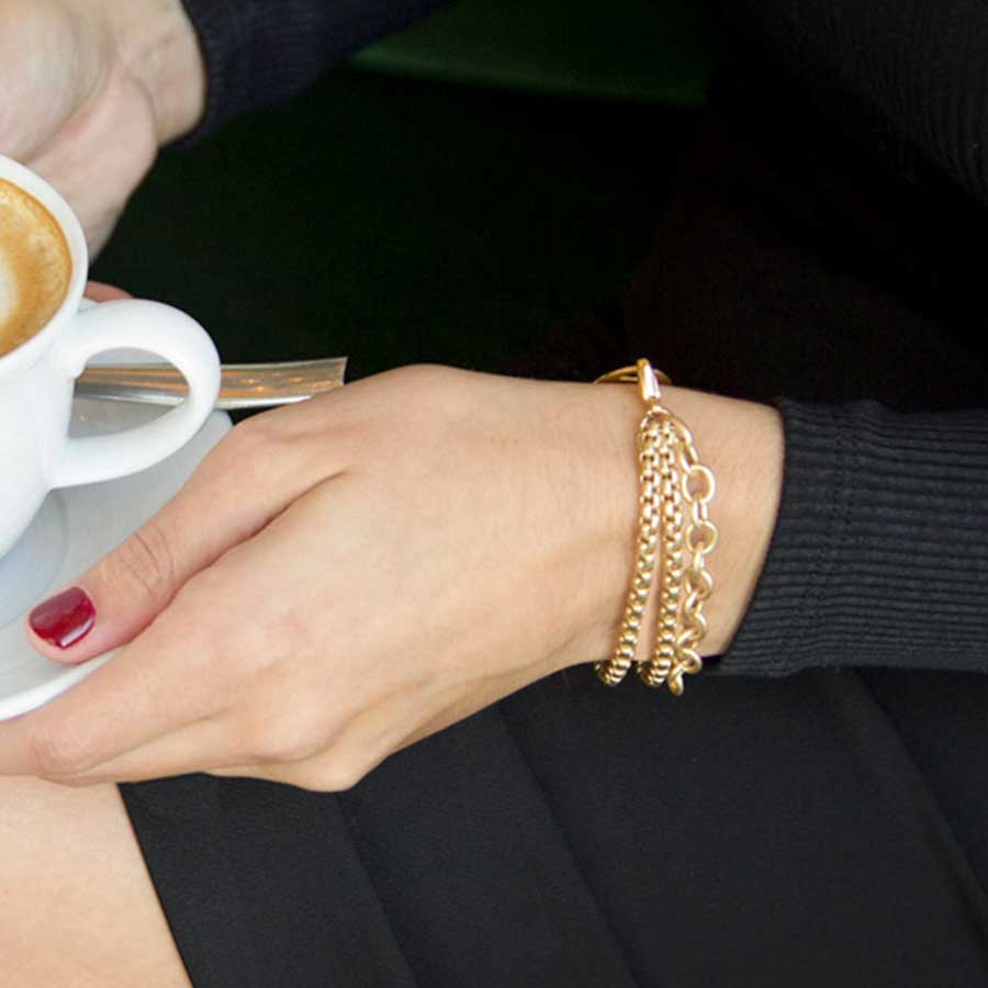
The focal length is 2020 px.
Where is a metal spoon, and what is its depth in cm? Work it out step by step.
Position in the image: (232, 383)
Edges: (76, 385), (344, 379)
Span in the image = sqrt((344 - 76)**2 + (385 - 379)**2) = 268 px
True span ~ 6.5 cm
Distance = focal length * true span / span in the image = 2020 * 6.5 / 268 = 49.0 cm
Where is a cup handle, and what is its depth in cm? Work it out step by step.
Position in the image: (153, 339)
Edges: (107, 480), (164, 306)
Span in the image = sqrt((164 - 107)**2 + (480 - 306)**2) = 183 px
True span ~ 3.8 cm
Distance = focal length * true span / span in the image = 2020 * 3.8 / 183 = 41.9 cm
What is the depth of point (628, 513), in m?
0.436
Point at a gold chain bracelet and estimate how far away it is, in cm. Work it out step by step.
Position in the image: (666, 540)
Edges: (666, 375), (666, 685)
Span in the image = 685 - 375 = 310 px
True span ~ 6.7 cm
Distance = focal length * true span / span in the image = 2020 * 6.7 / 310 = 43.7 cm
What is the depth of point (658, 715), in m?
0.468
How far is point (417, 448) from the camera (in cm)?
42.0
